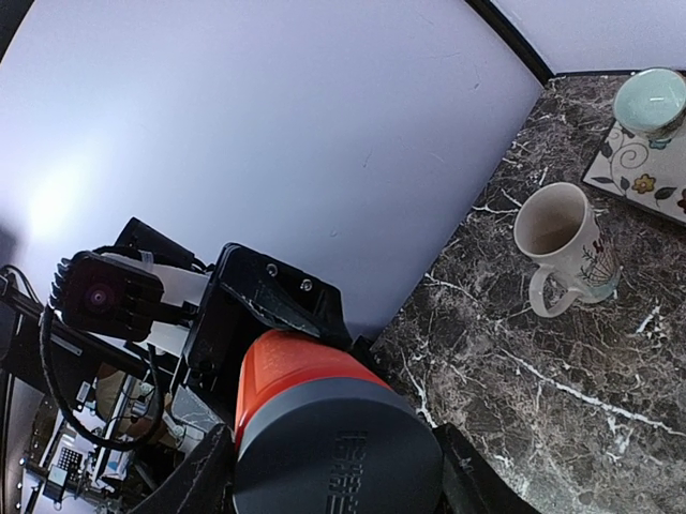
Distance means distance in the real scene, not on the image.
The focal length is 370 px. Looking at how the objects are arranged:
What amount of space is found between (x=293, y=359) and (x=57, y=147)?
65.8cm

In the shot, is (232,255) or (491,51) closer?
(232,255)

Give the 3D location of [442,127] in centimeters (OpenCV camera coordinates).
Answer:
(21.2, -25.2, 66.2)

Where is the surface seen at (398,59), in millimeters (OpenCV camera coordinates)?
(120, -366, 603)

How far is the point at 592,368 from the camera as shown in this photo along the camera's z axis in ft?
1.093

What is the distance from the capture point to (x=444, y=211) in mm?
716

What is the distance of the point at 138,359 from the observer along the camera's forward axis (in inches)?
26.59

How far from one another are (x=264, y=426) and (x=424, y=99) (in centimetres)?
68.4

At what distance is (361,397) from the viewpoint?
0.254ft

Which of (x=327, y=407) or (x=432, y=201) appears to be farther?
(x=432, y=201)

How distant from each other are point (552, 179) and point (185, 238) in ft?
2.090

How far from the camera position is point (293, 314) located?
0.144 meters

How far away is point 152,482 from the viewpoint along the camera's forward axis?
2.783 metres

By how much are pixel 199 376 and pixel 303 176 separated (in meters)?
0.491

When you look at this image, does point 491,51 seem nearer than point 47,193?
No

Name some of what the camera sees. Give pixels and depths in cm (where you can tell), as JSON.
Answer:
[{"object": "grey cap", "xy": [338, 450], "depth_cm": 7.5}, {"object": "pale green bowl", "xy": [652, 101]}, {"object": "cream mug", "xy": [556, 246]}, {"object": "floral tile", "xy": [643, 176], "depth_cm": 35.8}]

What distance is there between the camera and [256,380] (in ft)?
0.357

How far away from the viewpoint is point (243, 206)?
62.7 cm
